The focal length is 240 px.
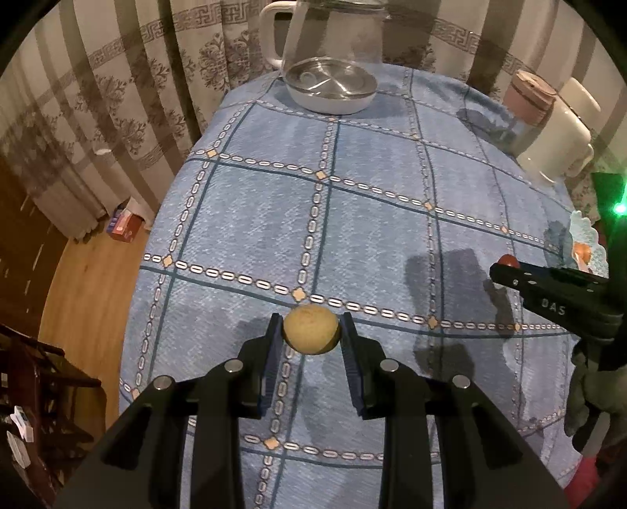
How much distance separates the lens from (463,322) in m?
0.200

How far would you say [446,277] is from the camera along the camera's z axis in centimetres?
21.8

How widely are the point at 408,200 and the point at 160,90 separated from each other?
60.5cm

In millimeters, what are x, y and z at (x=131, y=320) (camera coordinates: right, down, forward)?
(-173, 60, 178)

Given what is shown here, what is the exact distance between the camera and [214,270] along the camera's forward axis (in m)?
0.202

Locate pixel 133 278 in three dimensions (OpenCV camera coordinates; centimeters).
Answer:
(-85.4, 9.9, 92.5)

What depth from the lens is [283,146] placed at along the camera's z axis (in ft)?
0.868

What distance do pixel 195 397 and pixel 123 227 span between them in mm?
1279

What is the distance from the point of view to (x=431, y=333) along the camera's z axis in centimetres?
19.5

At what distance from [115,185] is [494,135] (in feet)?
4.526

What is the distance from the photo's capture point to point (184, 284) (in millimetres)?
193

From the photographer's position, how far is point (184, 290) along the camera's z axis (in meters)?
0.191

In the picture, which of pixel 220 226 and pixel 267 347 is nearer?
pixel 267 347

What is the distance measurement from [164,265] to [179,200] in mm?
71

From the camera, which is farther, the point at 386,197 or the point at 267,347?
the point at 386,197

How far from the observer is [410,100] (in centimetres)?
34.4

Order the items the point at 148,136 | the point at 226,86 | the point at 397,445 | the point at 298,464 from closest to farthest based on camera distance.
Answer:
the point at 397,445 < the point at 298,464 < the point at 226,86 < the point at 148,136

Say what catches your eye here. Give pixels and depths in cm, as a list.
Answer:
- tan fruit (310, 330): 11.4 cm
